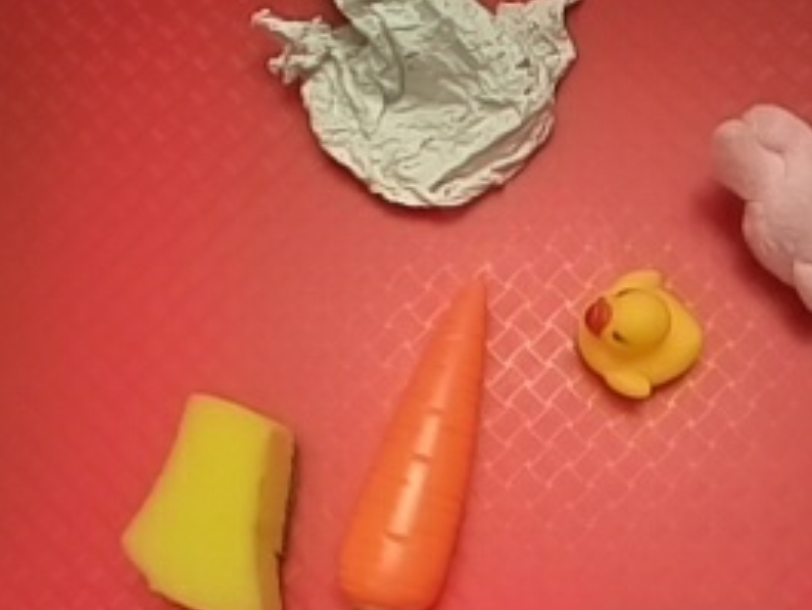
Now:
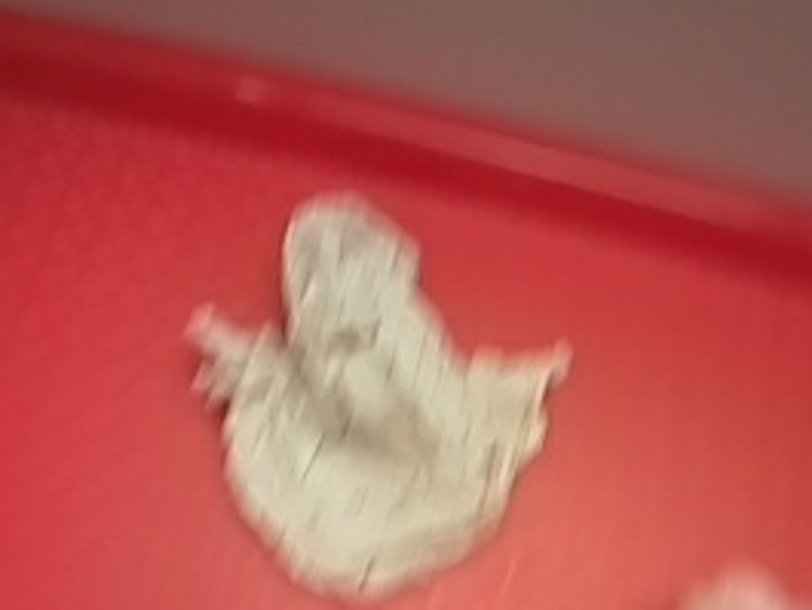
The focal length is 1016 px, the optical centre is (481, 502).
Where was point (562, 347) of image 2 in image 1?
out of view
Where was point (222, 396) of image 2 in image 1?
[293, 77]
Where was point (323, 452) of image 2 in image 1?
[389, 101]
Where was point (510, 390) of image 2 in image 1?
[534, 13]
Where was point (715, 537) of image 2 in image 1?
[741, 97]
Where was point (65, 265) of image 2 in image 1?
[143, 13]
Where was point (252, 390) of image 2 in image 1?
[317, 66]
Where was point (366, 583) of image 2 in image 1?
[449, 198]
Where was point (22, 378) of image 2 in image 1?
[133, 110]
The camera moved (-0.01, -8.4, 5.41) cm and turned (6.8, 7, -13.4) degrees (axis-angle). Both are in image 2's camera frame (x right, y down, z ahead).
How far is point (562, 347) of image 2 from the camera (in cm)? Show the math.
Match in image 1: out of view, so can't triangulate
Estimated depth ≈ 29.8 cm
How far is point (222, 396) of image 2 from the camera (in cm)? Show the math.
Match in image 1: (293, 77)
Lens distortion: small
Without the rotation = (293, 77) rotated by (-6.8, -7, 13.4) degrees = (263, 158)
Parallax in y = 158 - 396 = -238 px
Pixels from centre = 158 - 502 = -344 px
Depth = (focal length × move down - pixels from centre × move ahead) / parallax = (1016 × (-8.4) - (-344) × 5.41) / (-238) = (-8534.4 - (-1861.04)) / (-238) = -6673.36 / (-238) = 28.0 cm
